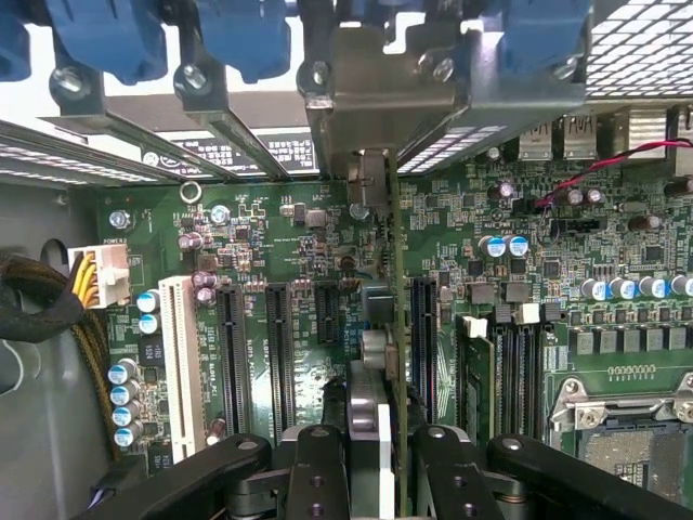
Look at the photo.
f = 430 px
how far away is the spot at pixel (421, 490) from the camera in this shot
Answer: Roughly 9.0 centimeters
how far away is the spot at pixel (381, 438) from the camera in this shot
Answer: Roughly 10.8 centimeters
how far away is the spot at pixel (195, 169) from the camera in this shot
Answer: Roughly 15.2 centimeters
